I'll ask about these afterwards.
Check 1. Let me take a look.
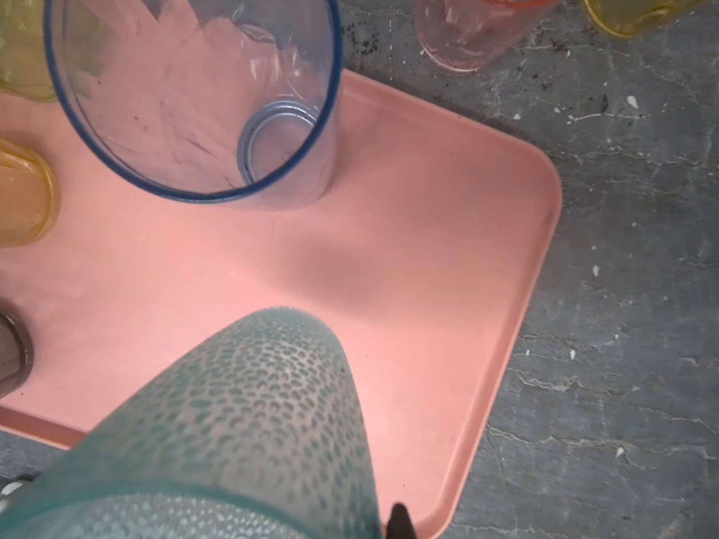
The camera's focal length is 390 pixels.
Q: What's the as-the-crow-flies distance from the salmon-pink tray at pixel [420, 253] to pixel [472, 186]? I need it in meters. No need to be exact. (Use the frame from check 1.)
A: Around 0.05 metres.
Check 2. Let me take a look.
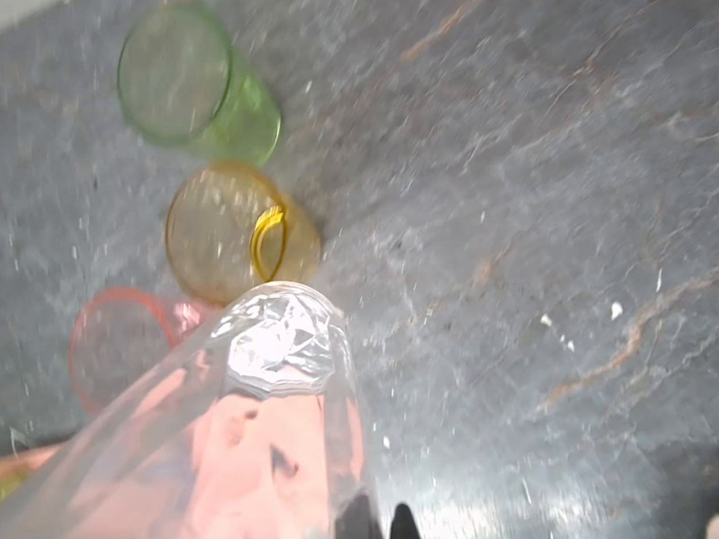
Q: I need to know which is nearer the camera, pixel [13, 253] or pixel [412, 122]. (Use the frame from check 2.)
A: pixel [412, 122]
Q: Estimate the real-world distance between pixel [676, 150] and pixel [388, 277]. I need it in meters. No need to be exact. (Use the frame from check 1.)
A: Best guess: 0.21 metres.
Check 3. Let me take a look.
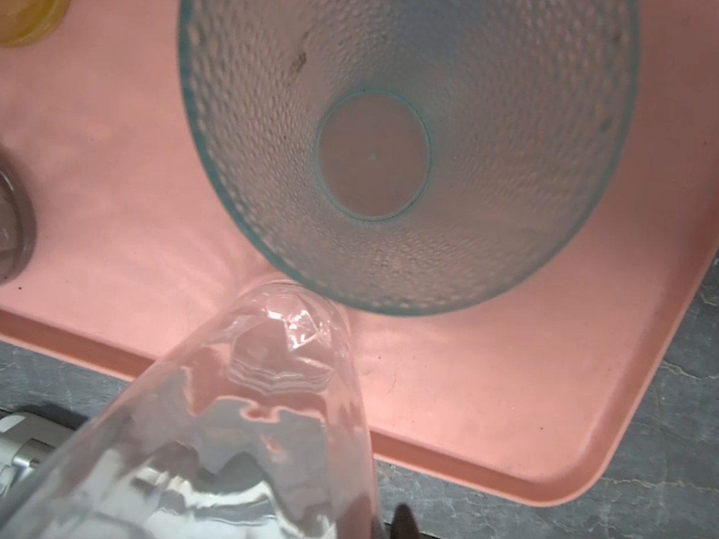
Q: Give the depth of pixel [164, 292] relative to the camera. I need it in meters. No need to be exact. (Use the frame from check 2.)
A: About 0.36 metres from the camera.
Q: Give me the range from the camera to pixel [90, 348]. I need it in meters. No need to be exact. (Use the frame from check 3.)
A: Its depth is about 0.19 metres.
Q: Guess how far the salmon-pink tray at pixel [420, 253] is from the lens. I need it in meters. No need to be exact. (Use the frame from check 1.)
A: The salmon-pink tray at pixel [420, 253] sits about 0.26 metres away.
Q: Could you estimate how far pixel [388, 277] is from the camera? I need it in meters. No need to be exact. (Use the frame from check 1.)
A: Pixel [388, 277] sits about 0.26 metres away.
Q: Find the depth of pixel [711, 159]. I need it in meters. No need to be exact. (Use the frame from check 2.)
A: It's roughly 0.26 metres from the lens.
